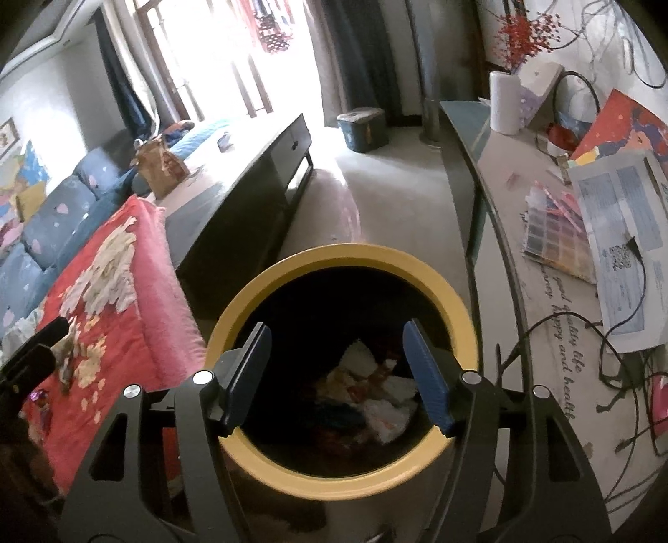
Depth of the yellow-rimmed bin @ column 451, row 295 from the viewer? 228mm
How far do you reckon the spot at column 164, row 90 is from the spot at column 384, row 444? 3163mm
Now determine: the spot at column 164, row 90 or the spot at column 394, row 240, which is farther from the camera? the spot at column 164, row 90
How far does the camera sit from the spot at column 384, row 444? 295mm
Can you tell how far the spot at column 352, row 120 is from the camera? 1433mm
Out of the spot at column 515, row 96 and the spot at column 201, row 396, which one is the farther away? the spot at column 515, row 96
Estimate the camera's range to the spot at column 207, row 187. 808mm
